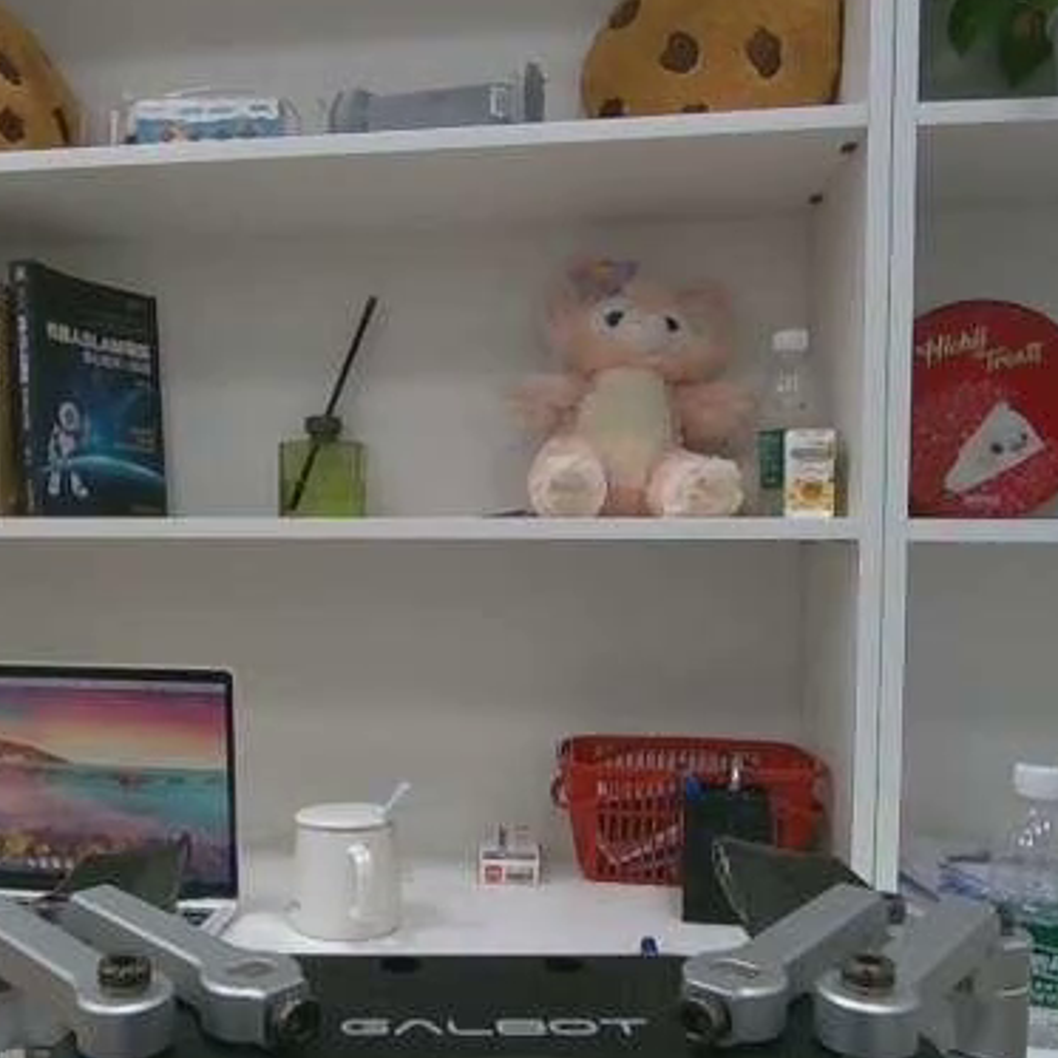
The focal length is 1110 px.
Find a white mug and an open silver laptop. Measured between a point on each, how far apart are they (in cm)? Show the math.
White mug: at (344, 872), depth ≈ 89.4 cm
Open silver laptop: at (78, 775), depth ≈ 97.5 cm
Gap across the image ≈ 24.7 cm
Depth gap = 97.5 - 89.4 = 8.1 cm
Straight-line distance = √(gap across the image² + depth gap²) = √(24.7² + 8.1²) = 26.0 cm
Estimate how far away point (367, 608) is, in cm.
125.5
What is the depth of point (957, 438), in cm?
107.8
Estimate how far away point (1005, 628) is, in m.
1.16
